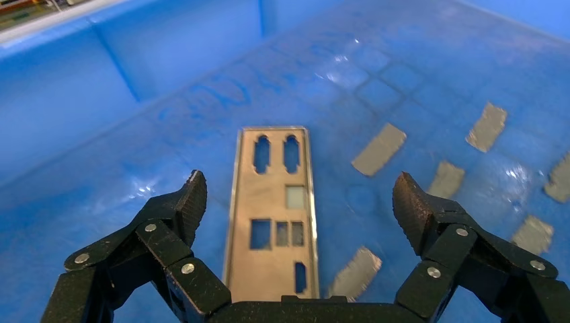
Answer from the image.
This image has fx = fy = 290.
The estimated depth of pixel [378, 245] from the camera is 22.5 centimetres.
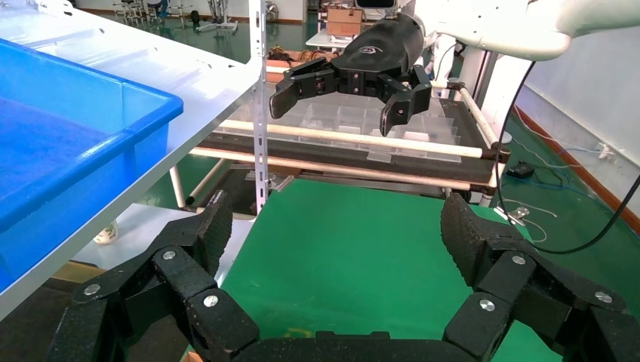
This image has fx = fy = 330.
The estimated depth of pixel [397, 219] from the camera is 73.9 centimetres.
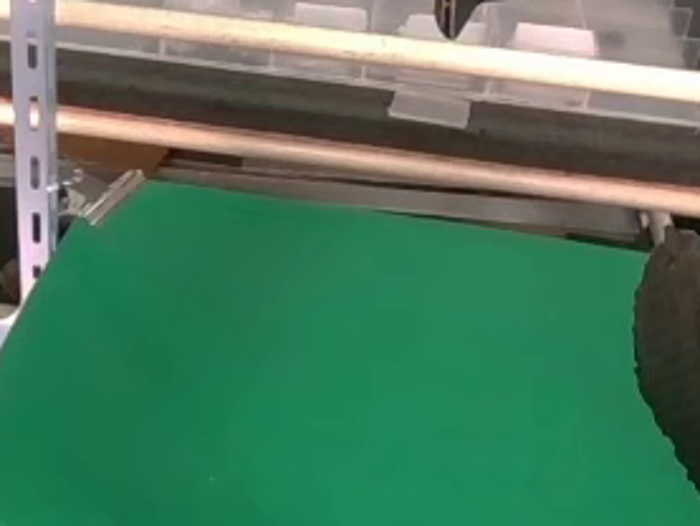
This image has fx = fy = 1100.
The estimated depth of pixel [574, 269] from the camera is 81.3 centimetres.
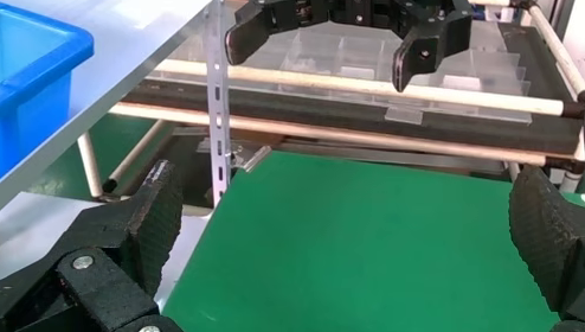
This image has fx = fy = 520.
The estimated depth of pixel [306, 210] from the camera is 73.9 centimetres.
